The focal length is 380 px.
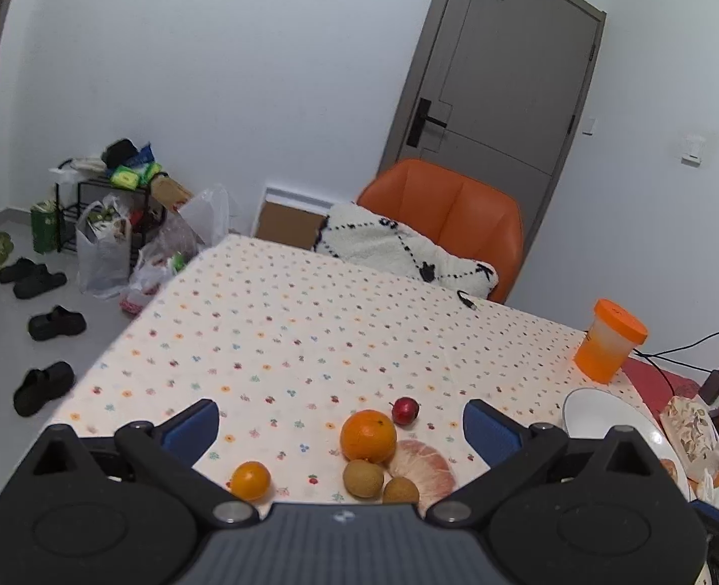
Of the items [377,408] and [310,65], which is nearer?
[377,408]

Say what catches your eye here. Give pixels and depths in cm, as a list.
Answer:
- small orange fruit [250, 481]: 19.7 cm
- small red fruit [405, 410]: 29.6 cm
- orange chair [447, 214]: 102.4 cm

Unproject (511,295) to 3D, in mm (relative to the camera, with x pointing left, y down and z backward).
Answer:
(-824, 10, -1910)

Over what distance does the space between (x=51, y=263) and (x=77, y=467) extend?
2128 millimetres

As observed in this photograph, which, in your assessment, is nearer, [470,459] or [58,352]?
[470,459]

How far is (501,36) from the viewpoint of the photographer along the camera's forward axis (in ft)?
4.453

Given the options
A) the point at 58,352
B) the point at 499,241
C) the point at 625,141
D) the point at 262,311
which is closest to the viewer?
the point at 262,311

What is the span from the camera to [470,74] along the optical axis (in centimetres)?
145.4

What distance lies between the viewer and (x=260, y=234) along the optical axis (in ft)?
5.533

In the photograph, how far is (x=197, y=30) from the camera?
51.77 inches

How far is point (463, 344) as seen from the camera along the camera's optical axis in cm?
46.0

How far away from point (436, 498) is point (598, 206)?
154.7 cm

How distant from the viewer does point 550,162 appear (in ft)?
5.342

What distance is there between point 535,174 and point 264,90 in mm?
1349

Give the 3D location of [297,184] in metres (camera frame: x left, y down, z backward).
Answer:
(0.284, -0.509, -1.690)

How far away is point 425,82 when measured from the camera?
1.479 metres

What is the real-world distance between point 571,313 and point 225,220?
151.2 centimetres

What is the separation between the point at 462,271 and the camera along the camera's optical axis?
0.912m
